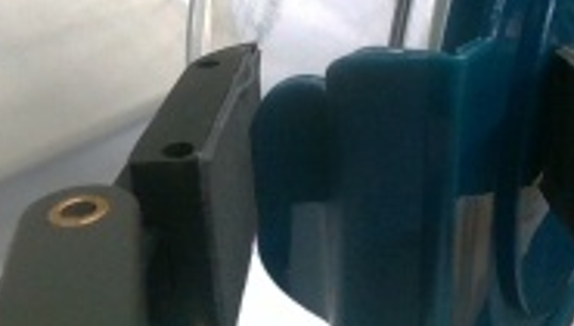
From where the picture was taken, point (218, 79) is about 0.100 m away.
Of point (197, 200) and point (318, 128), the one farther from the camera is point (318, 128).
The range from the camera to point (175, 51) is 0.431 m.
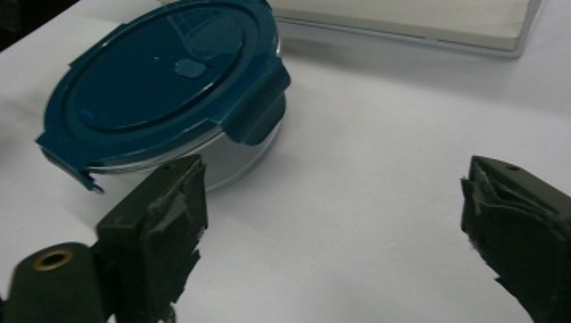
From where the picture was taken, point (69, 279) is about 0.061 m away.
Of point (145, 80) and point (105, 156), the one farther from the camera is point (145, 80).
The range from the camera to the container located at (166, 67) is 0.205 m.
